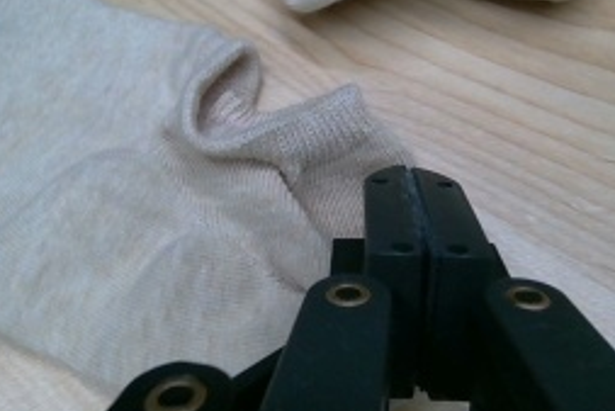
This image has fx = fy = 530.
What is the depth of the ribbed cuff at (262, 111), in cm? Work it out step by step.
Physical size ~ 4.5 cm
Edge pixels: (185, 88), (402, 153)
Size in pixels = sqrt((402 - 185)**2 + (153 - 88)**2) = 227 px
Distance from the camera = focal length * physical size / size in pixels = 530 * 4.5 / 227 = 10.5 cm
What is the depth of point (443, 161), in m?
0.123
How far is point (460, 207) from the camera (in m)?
0.087
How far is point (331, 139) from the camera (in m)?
0.101
